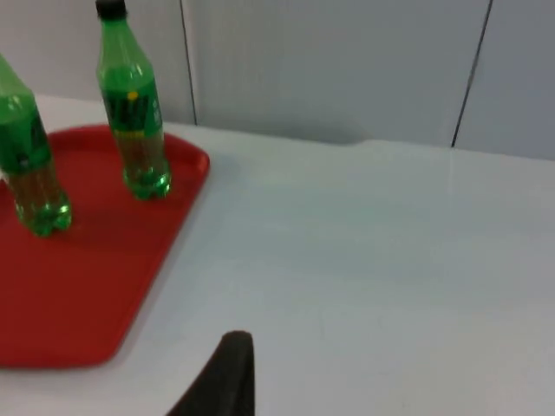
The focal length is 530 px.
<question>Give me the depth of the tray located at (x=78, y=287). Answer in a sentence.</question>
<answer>Looking through the camera, the tray located at (x=78, y=287) is about 578 mm away.</answer>
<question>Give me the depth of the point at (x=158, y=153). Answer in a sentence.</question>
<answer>Looking through the camera, the point at (x=158, y=153) is about 658 mm away.</answer>
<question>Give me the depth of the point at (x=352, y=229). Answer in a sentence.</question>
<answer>Looking through the camera, the point at (x=352, y=229) is about 649 mm away.</answer>
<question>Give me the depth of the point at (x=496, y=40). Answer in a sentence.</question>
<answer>Looking through the camera, the point at (x=496, y=40) is about 654 mm away.</answer>
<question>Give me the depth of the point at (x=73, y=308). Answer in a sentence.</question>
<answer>Looking through the camera, the point at (x=73, y=308) is about 555 mm away.</answer>
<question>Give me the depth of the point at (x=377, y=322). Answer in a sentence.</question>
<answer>Looking through the camera, the point at (x=377, y=322) is about 544 mm away.</answer>
